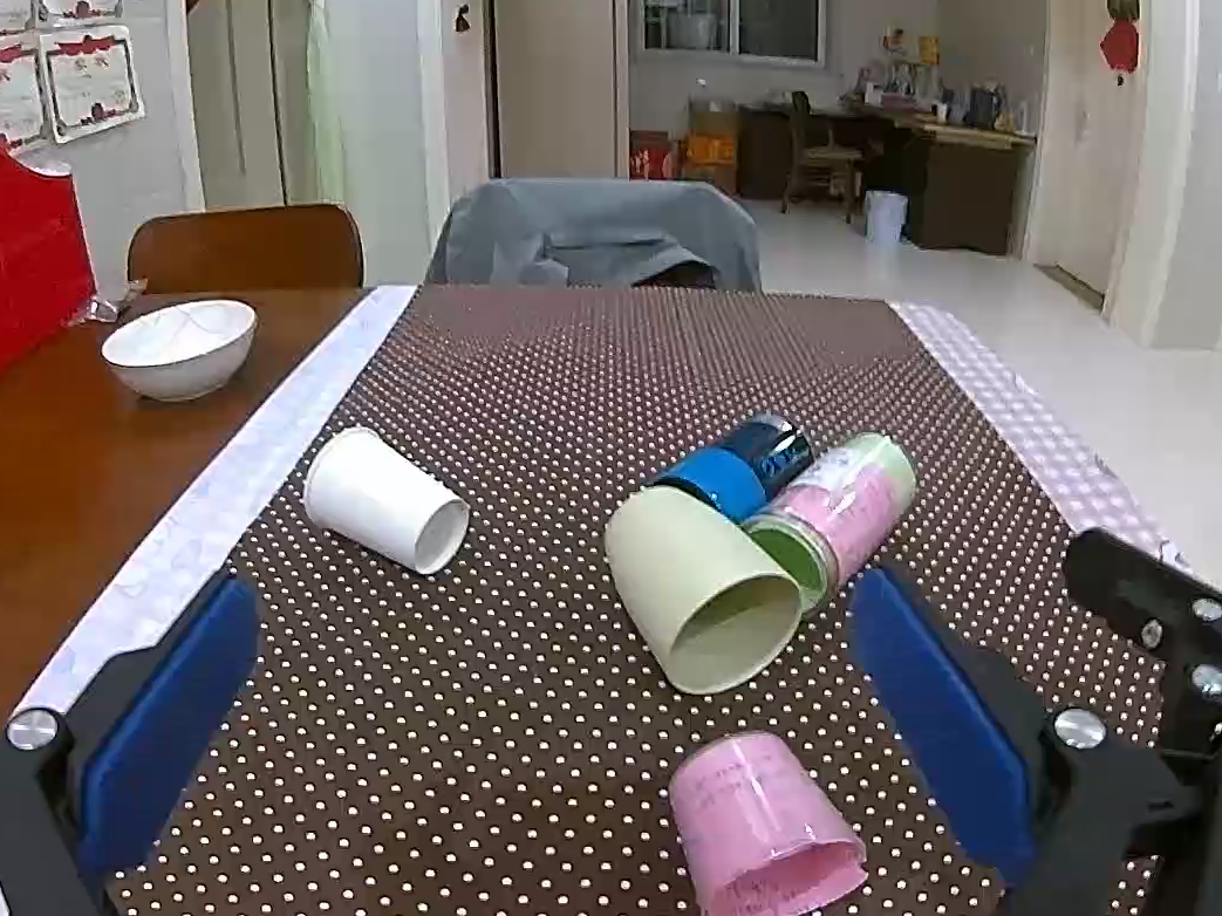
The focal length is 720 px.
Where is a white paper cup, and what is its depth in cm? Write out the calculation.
Position in the image: (367, 493)
Endpoints: (313, 462), (463, 537)
Span in the image = √((463 − 313)² + (537 − 462)²) = 168 px
Physical span ≈ 10.6 cm
Distance from the camera = focal length × physical span / span in the image = 720 × 10.6 / 168 = 45.4 cm
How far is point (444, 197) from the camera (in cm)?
251.8
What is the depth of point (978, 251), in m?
3.67
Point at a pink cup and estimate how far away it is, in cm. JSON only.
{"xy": [770, 853], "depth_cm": 20.4}
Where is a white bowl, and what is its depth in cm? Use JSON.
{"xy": [178, 371], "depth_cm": 61.7}
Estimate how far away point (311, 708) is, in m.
0.33
